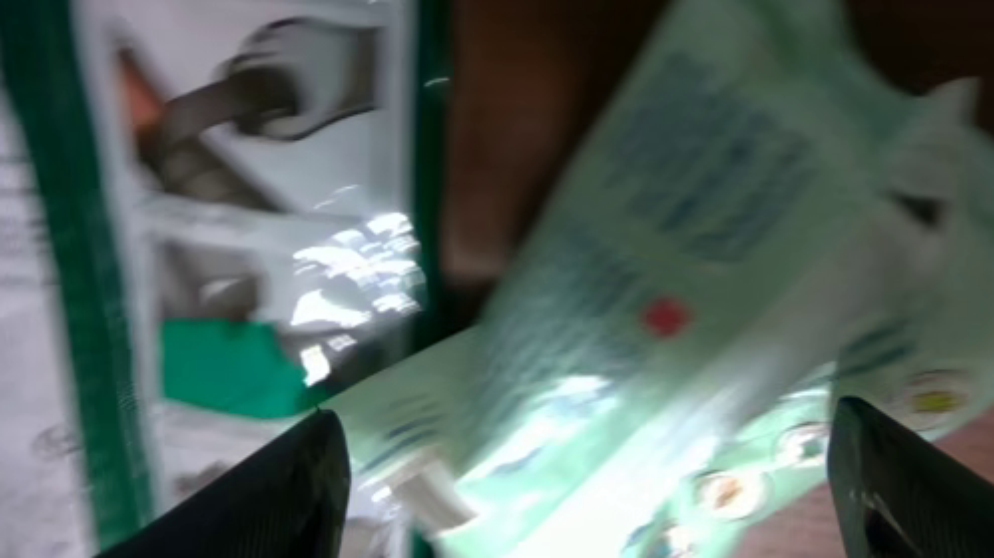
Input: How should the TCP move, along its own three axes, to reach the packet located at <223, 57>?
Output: 6.1 centimeters to the left / 5.1 centimeters up / 4.1 centimeters forward
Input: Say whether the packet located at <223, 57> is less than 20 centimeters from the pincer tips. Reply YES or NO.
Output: YES
